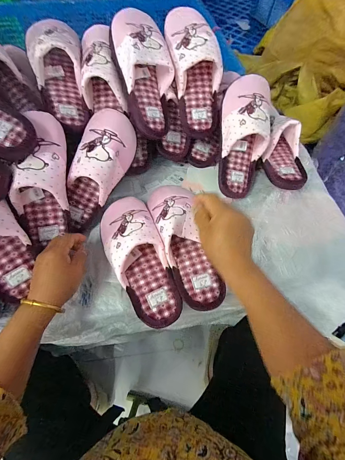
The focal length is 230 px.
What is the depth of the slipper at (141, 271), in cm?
40.7
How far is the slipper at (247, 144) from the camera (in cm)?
49.5
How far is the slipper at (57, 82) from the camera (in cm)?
45.7
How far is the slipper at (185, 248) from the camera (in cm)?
42.2
